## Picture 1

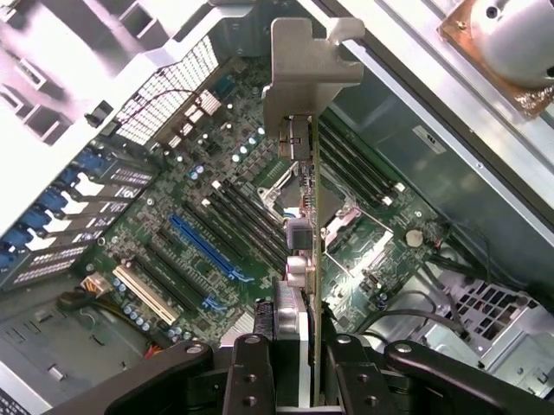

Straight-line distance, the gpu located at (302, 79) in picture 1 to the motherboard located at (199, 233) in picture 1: 0.302m.
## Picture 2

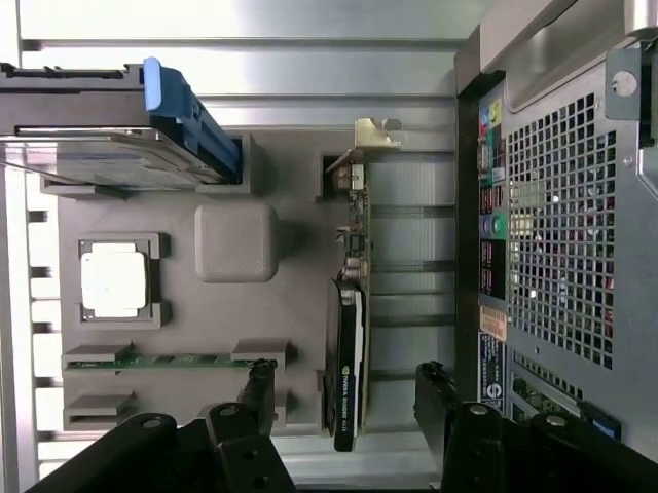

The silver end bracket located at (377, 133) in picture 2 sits 0.165m from the camera.
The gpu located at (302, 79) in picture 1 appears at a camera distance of 0.098m.
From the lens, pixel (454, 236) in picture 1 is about 0.386m away.
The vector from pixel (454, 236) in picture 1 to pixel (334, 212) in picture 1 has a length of 0.142m.
